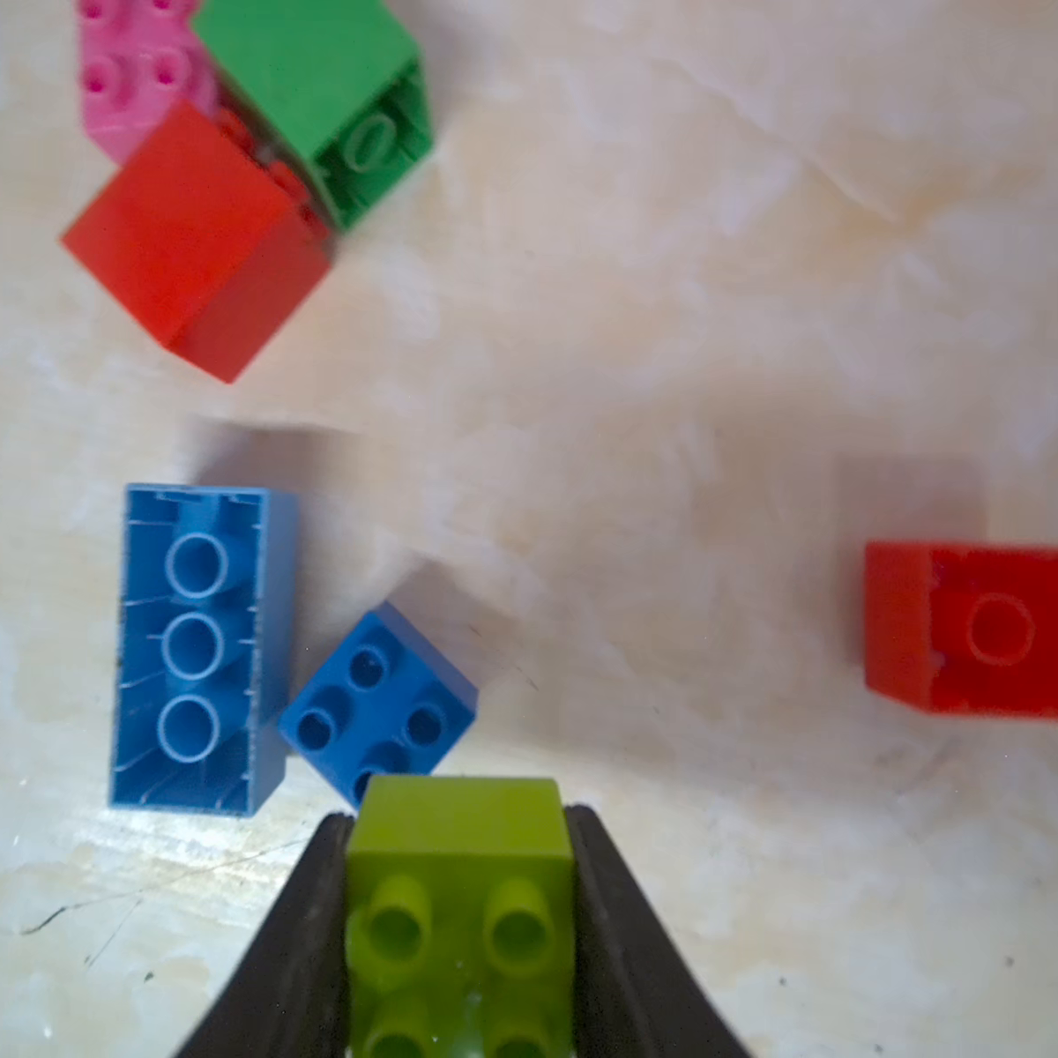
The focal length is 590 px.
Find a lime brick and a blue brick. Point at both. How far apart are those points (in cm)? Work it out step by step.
Lime brick: pixel (461, 868), depth ≈ 8.0 cm
Blue brick: pixel (209, 541), depth ≈ 13.4 cm
Difference in the image plane ≈ 6.9 cm
Depth difference = 13.4 - 8.0 = 5.4 cm
Distance = sqrt(difference in the image plane^2 + depth difference^2) = sqrt(6.9^2 + 5.4^2) = 8.8 cm
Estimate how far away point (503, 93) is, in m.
0.15
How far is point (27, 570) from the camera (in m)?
0.15
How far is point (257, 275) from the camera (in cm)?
13.0
